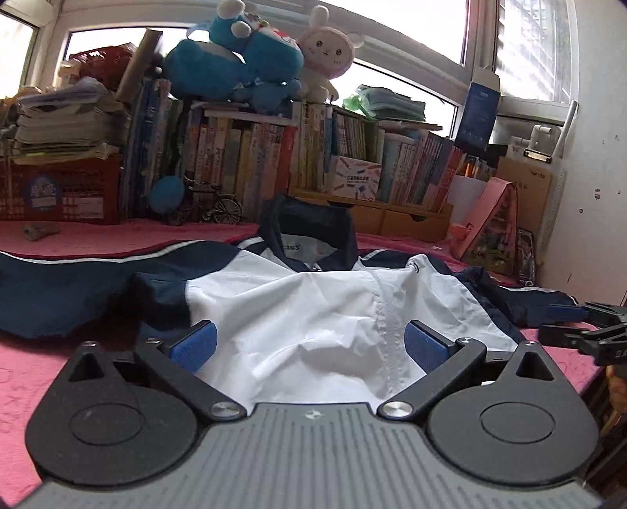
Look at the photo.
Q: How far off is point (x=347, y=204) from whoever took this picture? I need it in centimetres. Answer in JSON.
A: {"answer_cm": 67.5}
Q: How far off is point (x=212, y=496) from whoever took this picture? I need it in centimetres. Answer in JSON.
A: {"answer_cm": 3.4}
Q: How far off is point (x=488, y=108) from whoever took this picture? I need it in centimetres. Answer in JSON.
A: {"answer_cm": 67.6}
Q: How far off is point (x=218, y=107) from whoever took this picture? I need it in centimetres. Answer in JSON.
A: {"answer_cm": 51.7}
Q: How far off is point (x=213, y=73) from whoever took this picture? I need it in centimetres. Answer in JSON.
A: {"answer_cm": 47.4}
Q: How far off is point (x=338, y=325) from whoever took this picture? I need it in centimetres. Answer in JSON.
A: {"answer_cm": 24.2}
